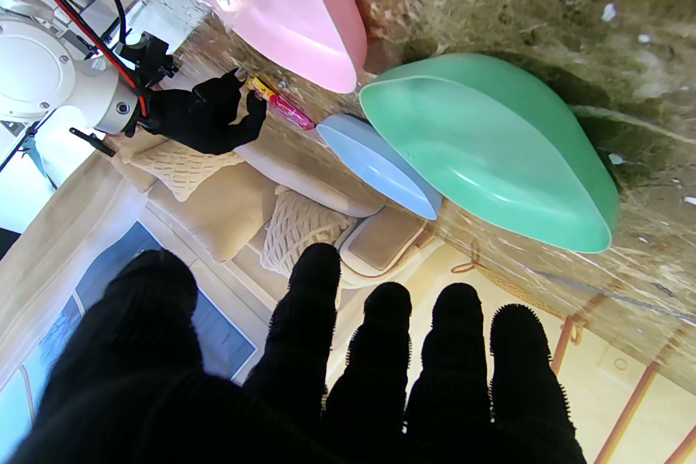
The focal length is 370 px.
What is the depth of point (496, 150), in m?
0.201
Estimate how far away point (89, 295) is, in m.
0.865
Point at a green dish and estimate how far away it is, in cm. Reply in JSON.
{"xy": [484, 130], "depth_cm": 19.1}
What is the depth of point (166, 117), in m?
0.422
